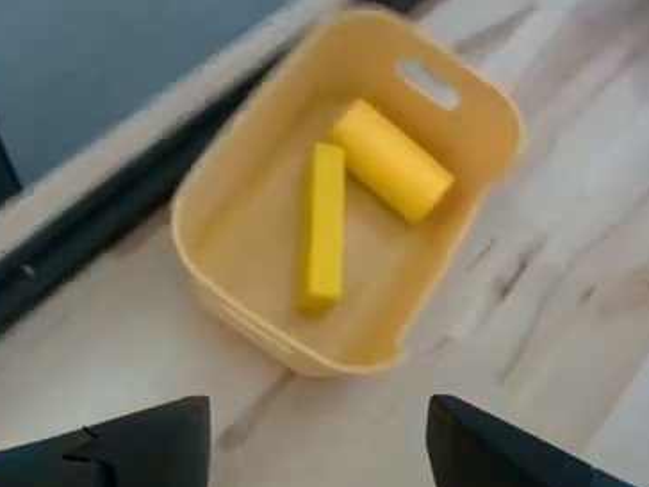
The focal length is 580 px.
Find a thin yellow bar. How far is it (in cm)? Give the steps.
Location: (323, 223)
Opposite edges: (320, 313), (328, 146)
Span in pixels = √((328 - 320)² + (313 - 146)²) = 167 px
Physical span ≈ 7.9 cm
Distance from the camera = focal length · physical span / span in pixels = 580 · 7.9 / 167 = 27.4 cm
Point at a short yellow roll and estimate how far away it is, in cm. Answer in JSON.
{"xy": [393, 161], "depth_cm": 27.0}
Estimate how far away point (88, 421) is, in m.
0.24
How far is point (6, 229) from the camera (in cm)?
24.3
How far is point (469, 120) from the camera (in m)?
0.27
